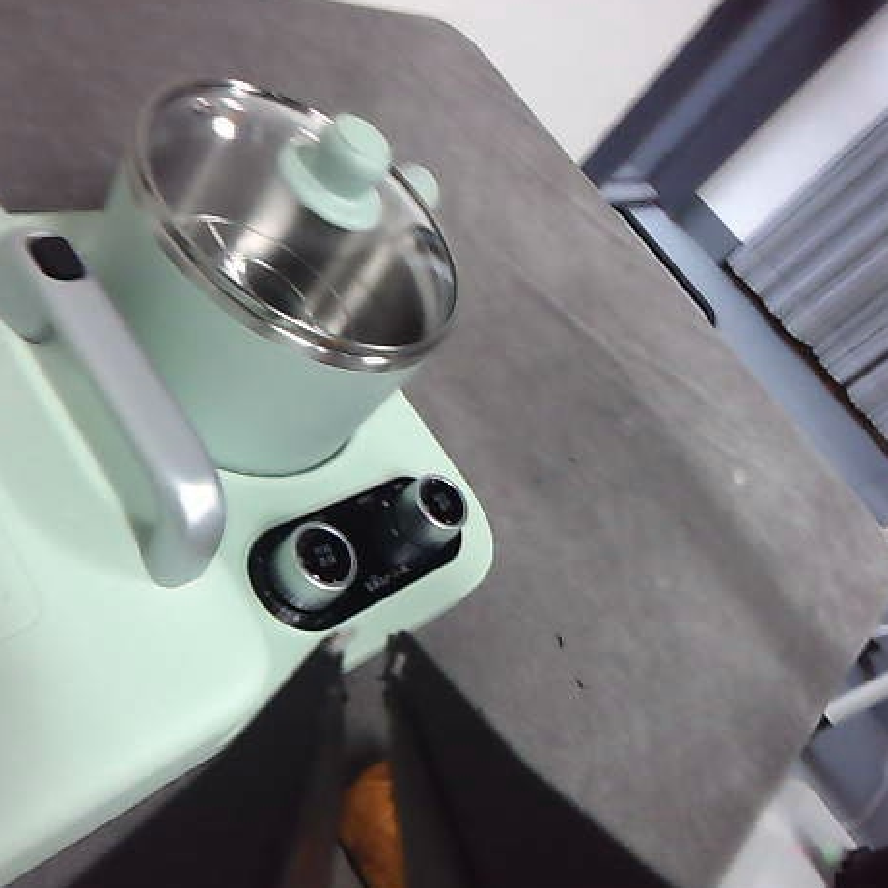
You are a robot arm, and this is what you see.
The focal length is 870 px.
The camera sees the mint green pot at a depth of 16.3in.
